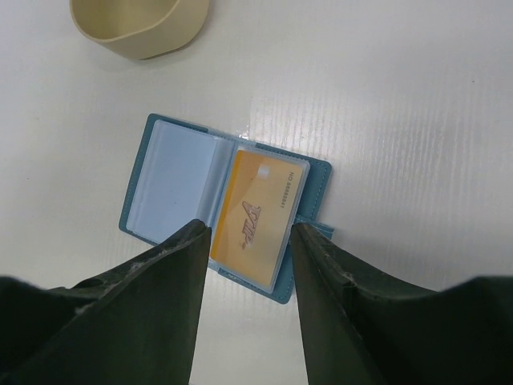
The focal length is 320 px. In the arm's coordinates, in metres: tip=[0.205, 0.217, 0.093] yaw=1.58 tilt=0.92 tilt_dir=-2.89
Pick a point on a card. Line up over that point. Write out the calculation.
Card: at (264, 186)
Spot straight below the gripper: (281, 220)
Error right in the picture ≈ -0.013 m
Error up in the picture ≈ 0.023 m
Picture right, in the arm's axes = (cos(yaw), sin(yaw)) = (cos(1.58), sin(1.58)) = (-0.009, 1.000)
Picture up, in the arm's axes = (-sin(yaw), cos(yaw)) = (-1.000, -0.009)
Move = error right × picture right + error up × picture up = -0.013 × (-0.009, 1.000) + 0.023 × (-1.000, -0.009) = (-0.023, -0.013) m
Target = tip + move = (0.205, 0.217) + (-0.023, -0.013) = (0.182, 0.204) m
Distance to move = √((-0.023)² + (-0.013)²) = 0.026 m
Lined up to begin with (within 0.02 m)? 0.026 ≥ 0.02, so no
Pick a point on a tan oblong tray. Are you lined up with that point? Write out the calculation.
Tan oblong tray: at (179, 19)
Spot straight below the gripper: (281, 220)
Error right in the picture ≈ -0.073 m
Error up in the picture ≈ 0.143 m
Picture right, in the arm's axes = (cos(yaw), sin(yaw)) = (cos(1.58), sin(1.58)) = (-0.009, 1.000)
Picture up, in the arm's axes = (-sin(yaw), cos(yaw)) = (-1.000, -0.009)
Move = error right × picture right + error up × picture up = -0.073 × (-0.009, 1.000) + 0.143 × (-1.000, -0.009) = (-0.142, -0.074) m
Target = tip + move = (0.205, 0.217) + (-0.142, -0.074) = (0.063, 0.143) m
Distance to move = √((-0.142)² + (-0.074)²) = 0.160 m
Lined up (within 0.02 m)? 0.160 ≥ 0.02, so no
